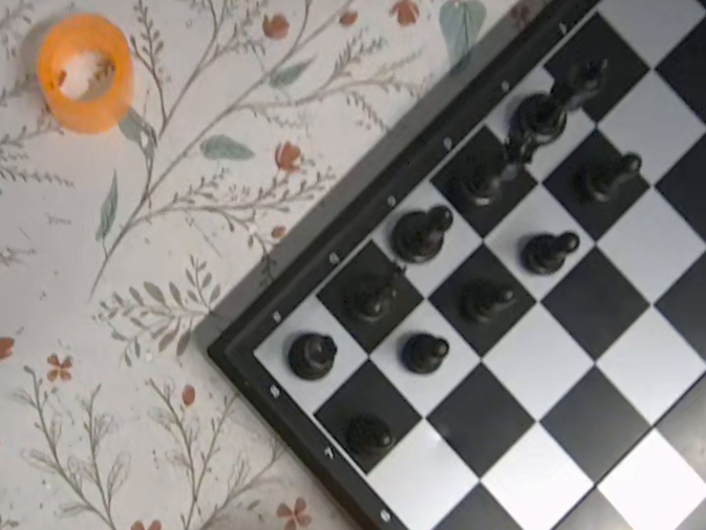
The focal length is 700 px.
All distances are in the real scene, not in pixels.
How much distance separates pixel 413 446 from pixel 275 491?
5.8cm

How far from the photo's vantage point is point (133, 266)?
0.292 m

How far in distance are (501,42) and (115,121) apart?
0.168 m

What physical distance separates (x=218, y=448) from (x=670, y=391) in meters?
0.180

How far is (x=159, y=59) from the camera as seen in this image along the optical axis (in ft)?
1.028

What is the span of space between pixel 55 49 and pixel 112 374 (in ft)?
0.411

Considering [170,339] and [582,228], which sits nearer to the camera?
[170,339]

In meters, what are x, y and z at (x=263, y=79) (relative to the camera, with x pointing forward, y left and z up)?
(0.322, 0.042, 0.072)

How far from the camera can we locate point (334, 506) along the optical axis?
0.290 meters

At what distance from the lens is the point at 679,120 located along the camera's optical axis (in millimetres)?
338

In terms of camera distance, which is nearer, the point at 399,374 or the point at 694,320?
the point at 399,374

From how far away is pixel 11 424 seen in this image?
0.267 m

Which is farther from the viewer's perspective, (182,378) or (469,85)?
(469,85)

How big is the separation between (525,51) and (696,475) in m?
0.172

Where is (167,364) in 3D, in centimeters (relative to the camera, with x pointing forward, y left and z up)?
(28.7, 7.8, -3.9)

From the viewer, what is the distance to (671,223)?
32.9cm

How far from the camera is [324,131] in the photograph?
1.060 ft

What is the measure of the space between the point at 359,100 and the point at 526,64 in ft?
0.216

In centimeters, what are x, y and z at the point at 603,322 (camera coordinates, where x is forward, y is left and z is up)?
(31.4, -9.5, -2.5)

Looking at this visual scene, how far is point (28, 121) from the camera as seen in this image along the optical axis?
295mm

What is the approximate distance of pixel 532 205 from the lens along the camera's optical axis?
318 millimetres
